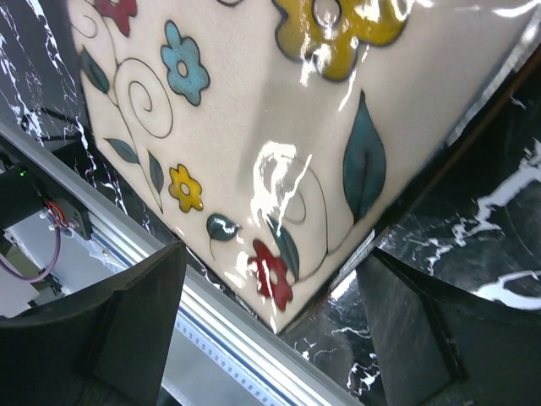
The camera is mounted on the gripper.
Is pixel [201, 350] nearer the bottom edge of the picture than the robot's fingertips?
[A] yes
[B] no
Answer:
A
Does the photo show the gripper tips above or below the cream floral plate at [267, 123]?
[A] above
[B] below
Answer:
B
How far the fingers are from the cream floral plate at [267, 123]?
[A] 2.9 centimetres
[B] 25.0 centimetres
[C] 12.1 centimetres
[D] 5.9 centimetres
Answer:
D
